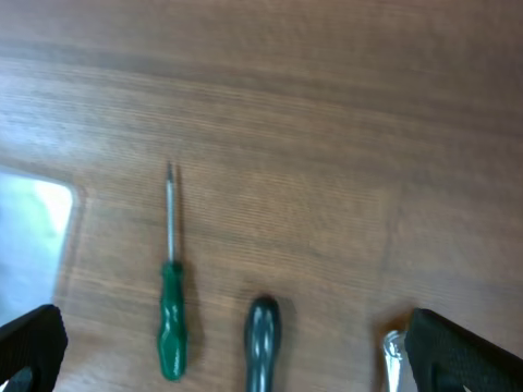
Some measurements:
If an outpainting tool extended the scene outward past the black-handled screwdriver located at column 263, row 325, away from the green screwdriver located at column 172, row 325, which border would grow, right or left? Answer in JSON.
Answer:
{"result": "right"}
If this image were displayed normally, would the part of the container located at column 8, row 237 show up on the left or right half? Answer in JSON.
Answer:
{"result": "left"}
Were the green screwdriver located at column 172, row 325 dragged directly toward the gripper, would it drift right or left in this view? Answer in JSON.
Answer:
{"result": "right"}
